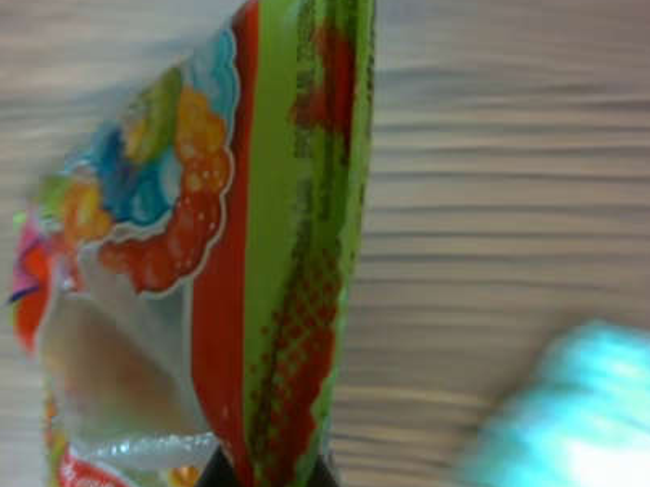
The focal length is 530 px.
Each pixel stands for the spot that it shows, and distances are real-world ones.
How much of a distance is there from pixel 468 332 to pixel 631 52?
0.367 feet

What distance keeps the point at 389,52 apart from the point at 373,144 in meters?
0.030

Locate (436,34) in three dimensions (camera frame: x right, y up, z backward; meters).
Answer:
(0.036, 0.069, -0.178)

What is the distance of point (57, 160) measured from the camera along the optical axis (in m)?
0.165

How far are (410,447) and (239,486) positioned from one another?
0.523 ft

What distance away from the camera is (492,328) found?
205 mm

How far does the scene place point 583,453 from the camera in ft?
0.725

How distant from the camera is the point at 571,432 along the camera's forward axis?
0.218 meters

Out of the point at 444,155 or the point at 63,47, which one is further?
the point at 444,155

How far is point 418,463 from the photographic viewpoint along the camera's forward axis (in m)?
0.213

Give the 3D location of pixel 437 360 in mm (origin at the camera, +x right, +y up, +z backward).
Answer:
(42, -45, -204)

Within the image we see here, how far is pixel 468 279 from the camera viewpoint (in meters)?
0.199

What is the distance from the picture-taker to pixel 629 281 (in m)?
0.211

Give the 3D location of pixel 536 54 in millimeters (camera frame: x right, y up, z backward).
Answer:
(71, 64, -186)

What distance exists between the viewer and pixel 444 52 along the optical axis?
7.08 inches

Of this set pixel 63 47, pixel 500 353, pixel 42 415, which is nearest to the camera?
pixel 63 47

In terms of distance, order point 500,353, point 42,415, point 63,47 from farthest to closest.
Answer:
point 500,353 > point 42,415 > point 63,47

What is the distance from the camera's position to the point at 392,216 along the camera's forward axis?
0.621 ft

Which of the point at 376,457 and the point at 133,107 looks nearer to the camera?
the point at 133,107

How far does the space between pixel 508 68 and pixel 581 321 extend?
0.100m

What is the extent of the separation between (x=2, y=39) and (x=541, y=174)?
187mm

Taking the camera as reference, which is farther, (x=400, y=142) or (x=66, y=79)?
(x=400, y=142)

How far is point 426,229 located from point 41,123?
0.136 metres
